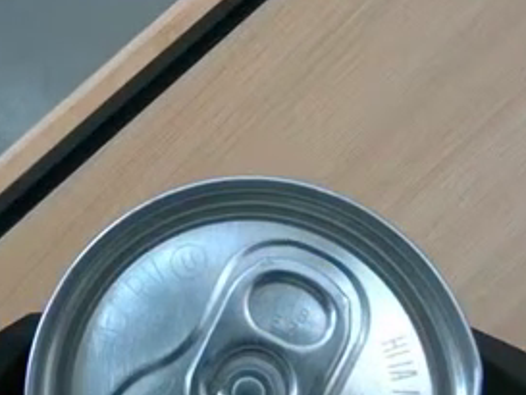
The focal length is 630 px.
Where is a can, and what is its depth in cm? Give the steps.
Pixel: (253, 376)
Endpoints: (27, 376), (480, 376)
Size in the image = 480 - 27 = 453 px
Physical size ≈ 5.6 cm
Distance from the camera = focal length · physical size / size in the image = 630 · 5.6 / 453 = 7.8 cm
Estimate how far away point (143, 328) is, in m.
0.08
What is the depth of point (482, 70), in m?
0.21
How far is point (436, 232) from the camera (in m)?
0.20
